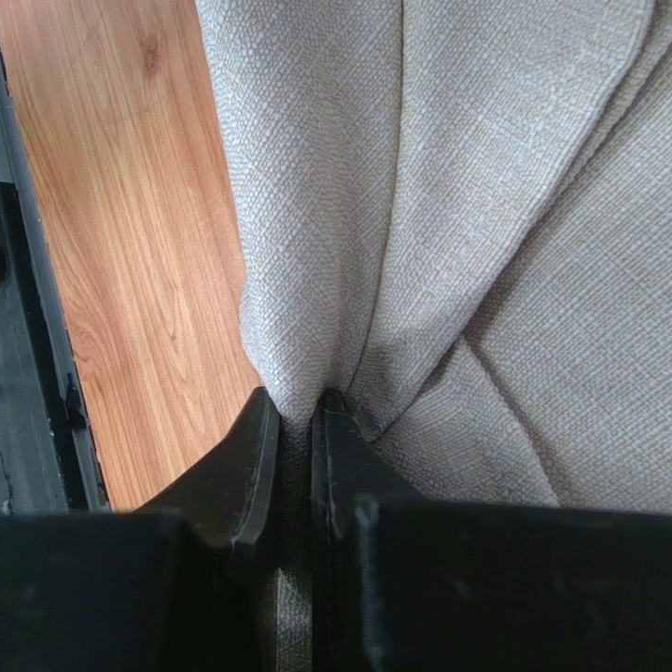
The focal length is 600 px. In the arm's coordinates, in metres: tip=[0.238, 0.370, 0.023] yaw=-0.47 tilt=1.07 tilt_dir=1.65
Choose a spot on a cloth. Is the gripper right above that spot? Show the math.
Cloth: pixel (567, 188)
Spot straight below the gripper: (327, 397)
Gap right in the image ≈ 0.062 m
Gap up in the image ≈ 0.046 m
Image right, in the arm's axes = (cos(yaw), sin(yaw)) = (cos(-0.47), sin(-0.47)) = (0.892, -0.453)
Image up, in the arm's axes = (-sin(yaw), cos(yaw)) = (0.453, 0.892)
Move = gap right * image right + gap up * image up = 0.062 * (0.892, -0.453) + 0.046 * (0.453, 0.892) = (0.076, 0.013) m
Goal = tip + move = (0.238, 0.370) + (0.076, 0.013) = (0.314, 0.383) m
Length of the move = sqrt(0.076^2 + 0.013^2) = 0.077 m
Lined up (within 0.02 m)? 0.077 >= 0.02, so no
